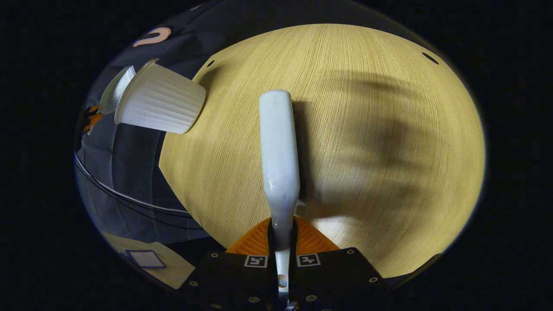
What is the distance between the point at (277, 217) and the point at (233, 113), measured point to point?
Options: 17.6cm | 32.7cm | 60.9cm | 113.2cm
17.6cm
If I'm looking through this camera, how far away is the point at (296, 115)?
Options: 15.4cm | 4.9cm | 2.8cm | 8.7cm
15.4cm
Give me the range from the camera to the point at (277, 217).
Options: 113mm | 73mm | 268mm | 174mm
113mm
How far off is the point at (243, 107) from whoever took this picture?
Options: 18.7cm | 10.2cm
18.7cm
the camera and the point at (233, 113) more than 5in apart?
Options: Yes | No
Yes
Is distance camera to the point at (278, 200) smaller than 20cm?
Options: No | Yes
Yes
